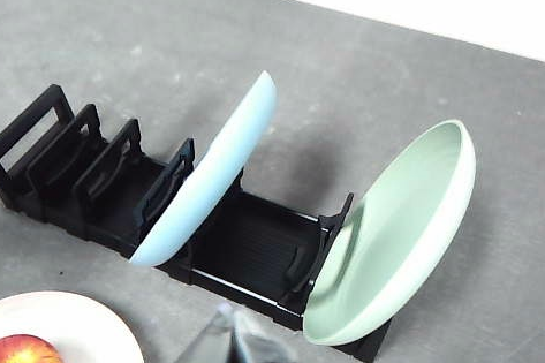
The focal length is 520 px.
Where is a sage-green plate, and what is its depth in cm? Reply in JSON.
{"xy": [394, 236], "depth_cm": 42.0}
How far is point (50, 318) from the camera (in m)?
0.460
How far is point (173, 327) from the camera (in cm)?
47.0
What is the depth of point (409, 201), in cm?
43.2
